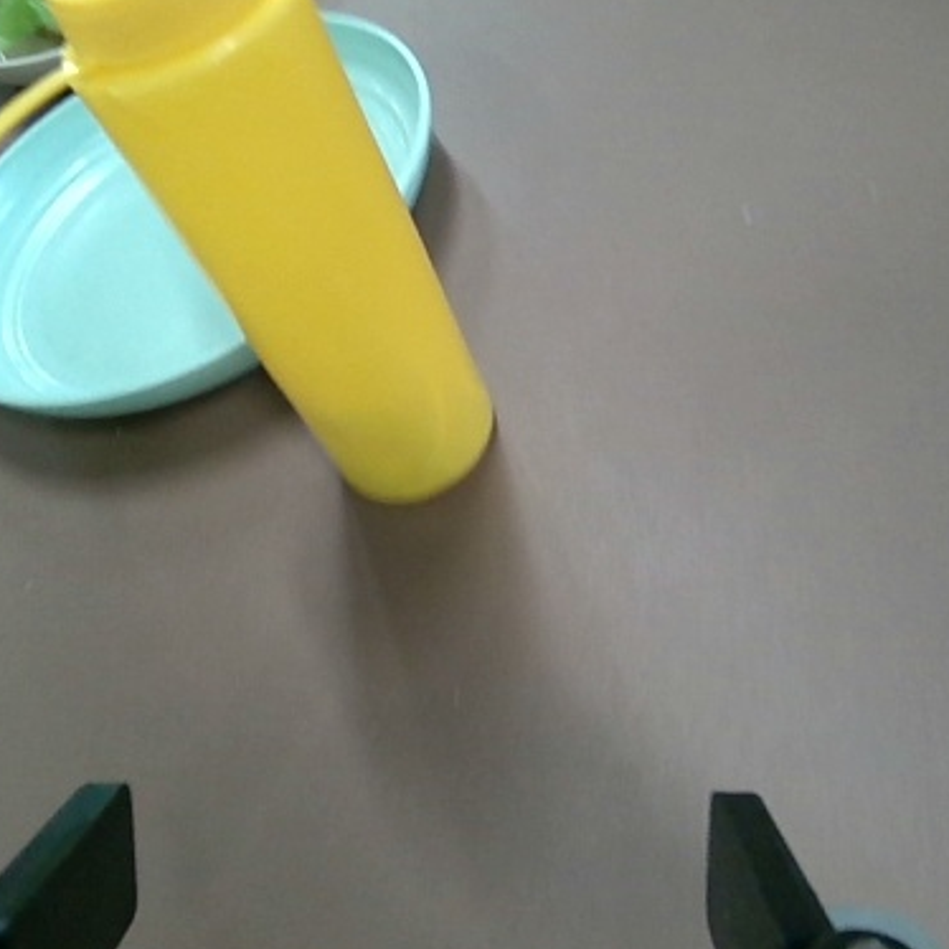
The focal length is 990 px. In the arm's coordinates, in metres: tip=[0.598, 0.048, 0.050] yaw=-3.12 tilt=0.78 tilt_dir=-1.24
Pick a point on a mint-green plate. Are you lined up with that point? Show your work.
Mint-green plate: pixel (69, 305)
Where the gripper would land if it went straight down: (516, 881)
Error right in the picture ≈ -0.163 m
Error up in the picture ≈ 0.210 m
Picture right, in the arm's axes = (cos(yaw), sin(yaw)) = (cos(-3.12), sin(-3.12)) = (-1.000, -0.022)
Picture up, in the arm's axes = (-sin(yaw), cos(yaw)) = (0.022, -1.000)
Move = error right × picture right + error up × picture up = -0.163 × (-1.000, -0.022) + 0.210 × (0.022, -1.000) = (0.168, -0.206) m
Goal = tip + move = (0.598, 0.048) + (0.168, -0.206) = (0.766, -0.158) m
Length of the move = √(0.168² + (-0.206)²) = 0.266 m
Lined up (within 0.02 m)? 0.266 ≥ 0.02, so no
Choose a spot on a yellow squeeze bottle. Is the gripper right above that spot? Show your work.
Yellow squeeze bottle: pixel (204, 64)
Where the gripper would land if it went straight down: (516, 881)
Error right in the picture ≈ -0.014 m
Error up in the picture ≈ 0.103 m
Picture right, in the arm's axes = (cos(yaw), sin(yaw)) = (cos(-3.12), sin(-3.12)) = (-1.000, -0.022)
Picture up, in the arm's axes = (-sin(yaw), cos(yaw)) = (0.022, -1.000)
Move = error right × picture right + error up × picture up = -0.014 × (-1.000, -0.022) + 0.103 × (0.022, -1.000) = (0.016, -0.103) m
Goal = tip + move = (0.598, 0.048) + (0.016, -0.103) = (0.614, -0.055) m
Length of the move = √(0.016² + (-0.103)²) = 0.104 m
Lined up (within 0.02 m)? 0.104 ≥ 0.02, so no
